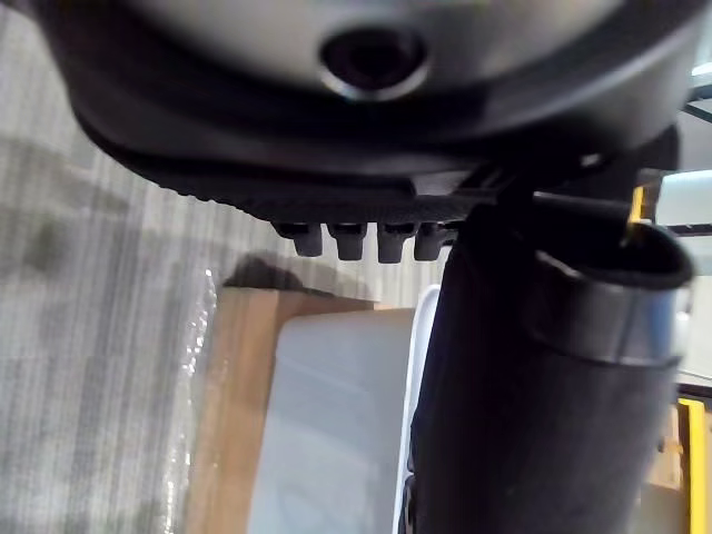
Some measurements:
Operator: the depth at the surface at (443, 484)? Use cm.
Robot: 6.0 cm
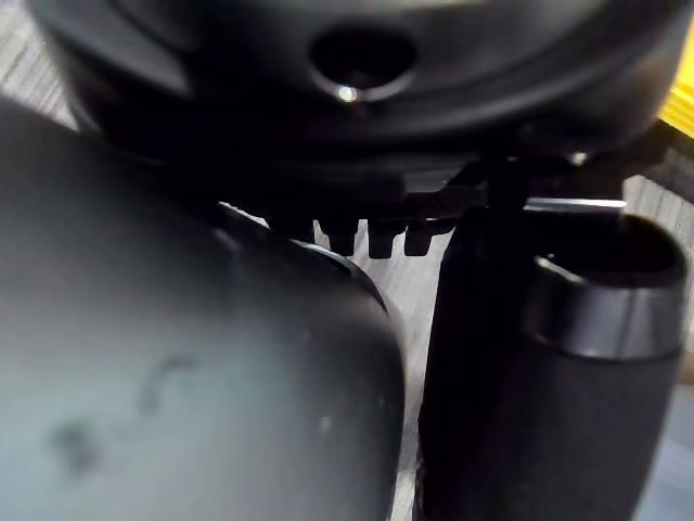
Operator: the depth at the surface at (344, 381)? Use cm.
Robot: 7.7 cm
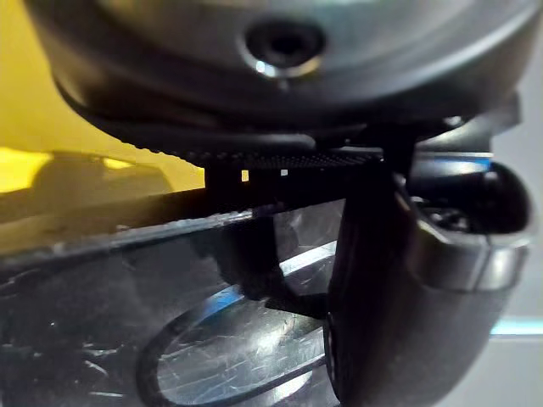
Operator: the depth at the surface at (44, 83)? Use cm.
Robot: 12.9 cm
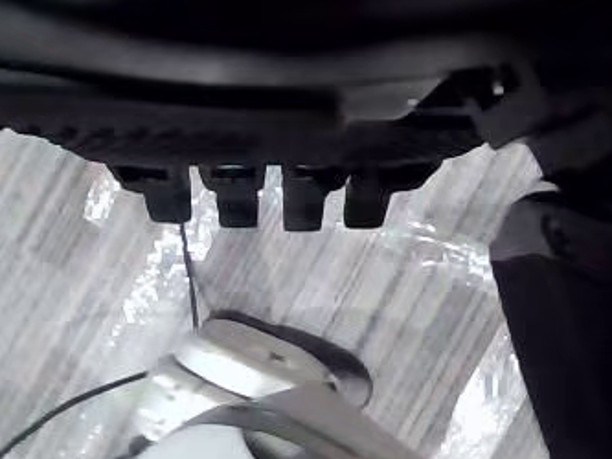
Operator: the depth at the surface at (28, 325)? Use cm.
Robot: 60.9 cm
